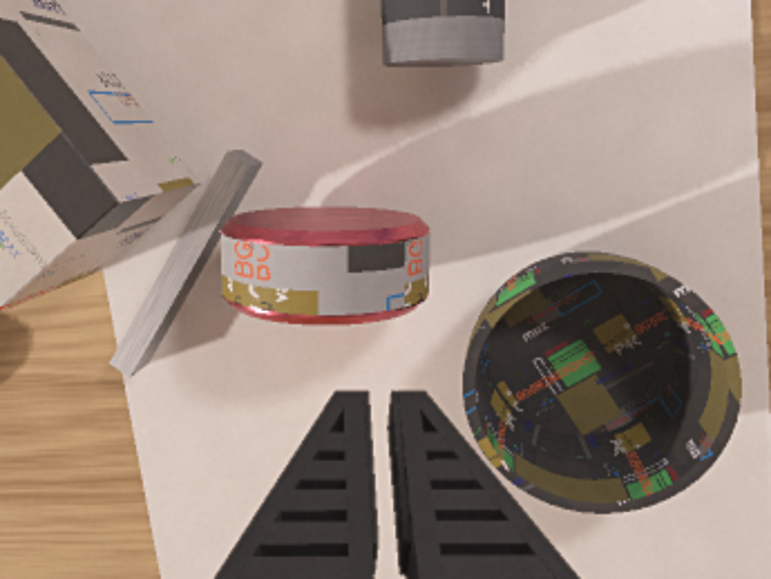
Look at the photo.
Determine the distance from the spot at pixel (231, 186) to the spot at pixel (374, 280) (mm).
94 mm.
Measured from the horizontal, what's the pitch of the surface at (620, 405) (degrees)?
0°.
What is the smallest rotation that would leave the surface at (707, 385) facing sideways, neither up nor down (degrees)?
5°.
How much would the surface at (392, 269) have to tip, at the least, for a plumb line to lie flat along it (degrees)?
44°.
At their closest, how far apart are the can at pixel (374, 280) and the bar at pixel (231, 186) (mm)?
11 mm.
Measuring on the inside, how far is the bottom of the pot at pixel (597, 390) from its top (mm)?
52 mm.
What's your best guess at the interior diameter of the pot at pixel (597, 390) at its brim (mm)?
91 mm.
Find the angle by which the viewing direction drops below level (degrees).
76°.
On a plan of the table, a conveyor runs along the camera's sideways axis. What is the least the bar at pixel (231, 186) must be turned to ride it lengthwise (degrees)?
58°.
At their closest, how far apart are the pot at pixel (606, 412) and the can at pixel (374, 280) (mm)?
22 mm.
